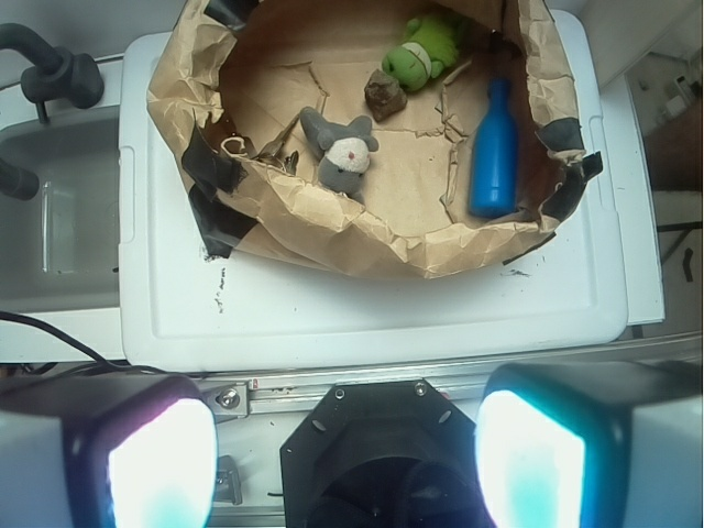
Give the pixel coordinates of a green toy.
(424, 53)
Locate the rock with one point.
(384, 96)
